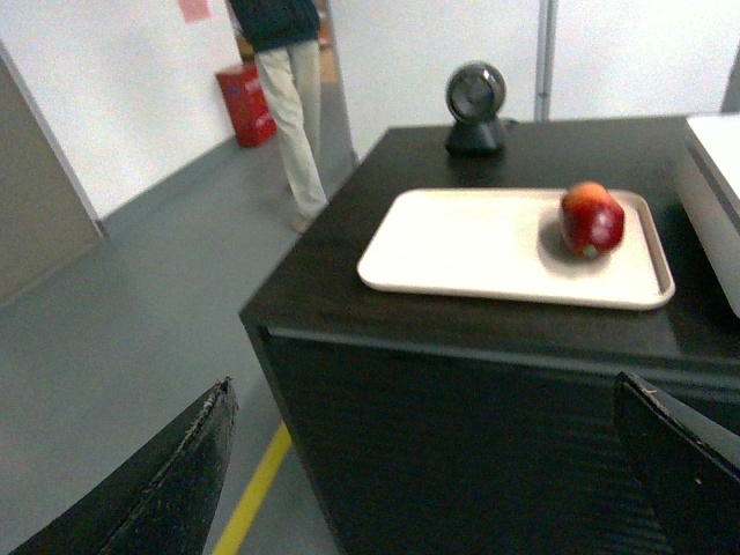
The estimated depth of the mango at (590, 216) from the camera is 44.8 centimeters.
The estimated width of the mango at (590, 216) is 6.2 centimeters.
